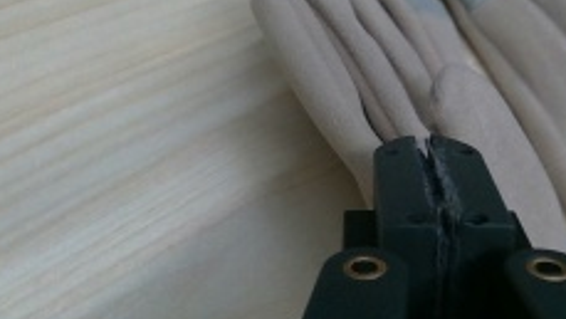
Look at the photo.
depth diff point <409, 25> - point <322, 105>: 3 centimetres
